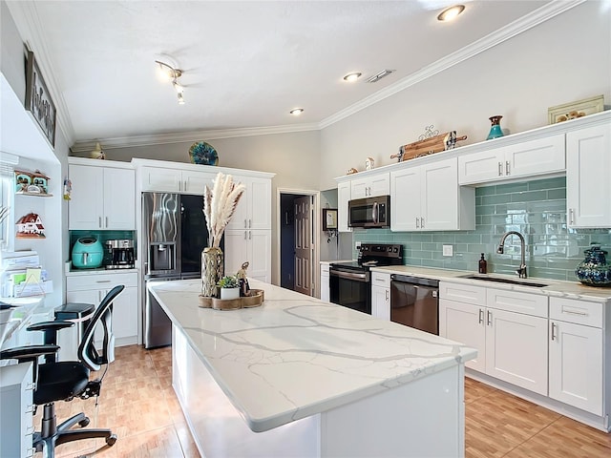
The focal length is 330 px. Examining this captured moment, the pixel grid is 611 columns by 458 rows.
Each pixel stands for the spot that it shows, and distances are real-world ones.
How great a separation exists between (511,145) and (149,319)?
4.01m

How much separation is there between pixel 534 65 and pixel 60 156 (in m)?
4.50

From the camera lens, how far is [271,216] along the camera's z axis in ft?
16.8

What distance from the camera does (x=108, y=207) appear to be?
389 cm

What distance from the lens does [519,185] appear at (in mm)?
2992

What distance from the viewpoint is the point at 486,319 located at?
107 inches

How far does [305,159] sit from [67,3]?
4.02 metres

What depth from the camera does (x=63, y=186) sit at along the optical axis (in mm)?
3387

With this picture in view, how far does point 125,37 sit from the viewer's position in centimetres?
211

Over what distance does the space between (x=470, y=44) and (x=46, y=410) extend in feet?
14.6

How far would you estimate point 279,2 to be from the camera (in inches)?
81.7

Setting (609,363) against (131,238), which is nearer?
(609,363)

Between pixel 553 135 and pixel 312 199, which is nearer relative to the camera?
pixel 553 135

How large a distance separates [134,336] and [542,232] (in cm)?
438

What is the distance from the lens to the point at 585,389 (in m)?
2.15

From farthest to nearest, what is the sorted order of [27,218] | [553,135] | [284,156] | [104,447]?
[284,156] → [27,218] → [553,135] → [104,447]

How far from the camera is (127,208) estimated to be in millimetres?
3990

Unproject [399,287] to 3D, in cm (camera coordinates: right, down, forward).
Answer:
(99, 62, 347)

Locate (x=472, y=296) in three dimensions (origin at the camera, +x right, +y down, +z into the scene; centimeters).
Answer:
(143, 58, 283)

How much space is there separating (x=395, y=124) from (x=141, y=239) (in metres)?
3.39

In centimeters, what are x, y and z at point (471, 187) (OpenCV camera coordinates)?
(165, -41, 329)

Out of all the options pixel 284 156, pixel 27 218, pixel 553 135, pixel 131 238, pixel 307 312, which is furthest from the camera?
pixel 284 156

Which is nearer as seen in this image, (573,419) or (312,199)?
(573,419)
